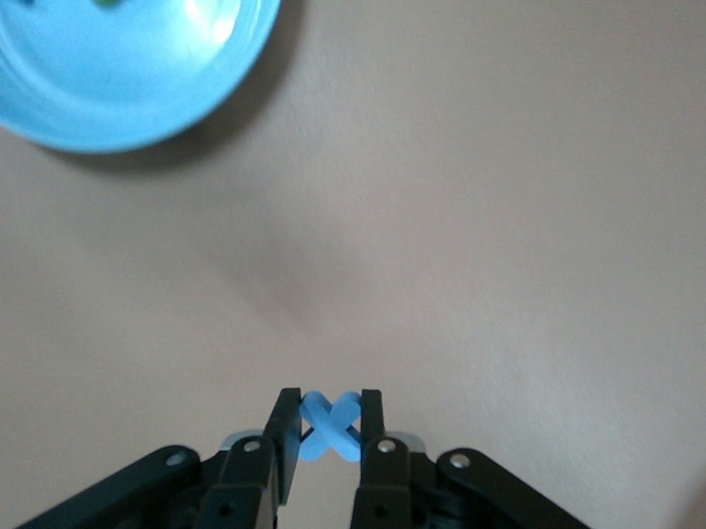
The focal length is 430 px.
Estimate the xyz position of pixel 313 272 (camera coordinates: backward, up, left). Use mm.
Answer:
(-245, -2, 24)

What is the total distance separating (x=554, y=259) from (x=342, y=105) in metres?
0.148

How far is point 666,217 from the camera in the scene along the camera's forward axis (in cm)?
23.8

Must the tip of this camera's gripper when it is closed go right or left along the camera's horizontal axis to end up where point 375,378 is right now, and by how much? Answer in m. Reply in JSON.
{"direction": "right", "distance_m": 0.021}

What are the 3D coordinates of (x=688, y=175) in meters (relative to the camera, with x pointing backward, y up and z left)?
(-0.237, 0.052, -0.186)

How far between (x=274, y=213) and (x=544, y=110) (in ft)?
0.531

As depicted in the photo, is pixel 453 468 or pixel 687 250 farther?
pixel 687 250

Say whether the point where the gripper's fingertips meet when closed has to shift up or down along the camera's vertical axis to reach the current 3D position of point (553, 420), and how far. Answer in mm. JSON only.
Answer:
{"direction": "down", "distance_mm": 26}

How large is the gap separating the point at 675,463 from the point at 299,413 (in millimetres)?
234

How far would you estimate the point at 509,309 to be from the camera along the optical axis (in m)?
0.243

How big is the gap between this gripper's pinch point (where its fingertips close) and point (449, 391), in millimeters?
105

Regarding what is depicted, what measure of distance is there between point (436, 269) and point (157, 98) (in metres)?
0.182

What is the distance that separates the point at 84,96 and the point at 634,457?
0.376 meters

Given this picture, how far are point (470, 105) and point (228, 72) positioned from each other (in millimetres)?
132

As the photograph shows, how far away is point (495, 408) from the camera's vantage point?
247 mm

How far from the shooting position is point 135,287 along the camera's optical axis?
0.248 meters

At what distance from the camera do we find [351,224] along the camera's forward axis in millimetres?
243

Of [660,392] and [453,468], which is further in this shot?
[660,392]

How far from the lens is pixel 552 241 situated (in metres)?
0.241

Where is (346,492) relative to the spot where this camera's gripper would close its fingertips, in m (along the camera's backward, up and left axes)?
(-0.089, -0.070, -0.005)

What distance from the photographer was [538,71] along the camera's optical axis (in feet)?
0.772

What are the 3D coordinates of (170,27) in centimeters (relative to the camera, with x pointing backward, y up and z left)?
(-23.5, 13.4, 10.3)

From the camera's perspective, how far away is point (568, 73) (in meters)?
0.235

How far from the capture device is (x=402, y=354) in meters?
0.247
